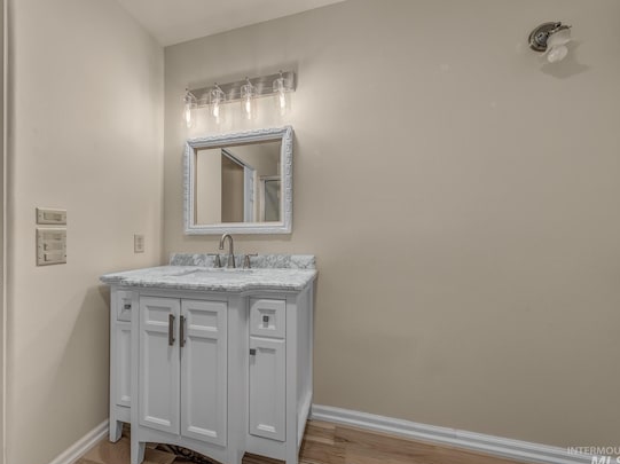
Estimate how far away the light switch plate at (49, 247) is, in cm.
126.9
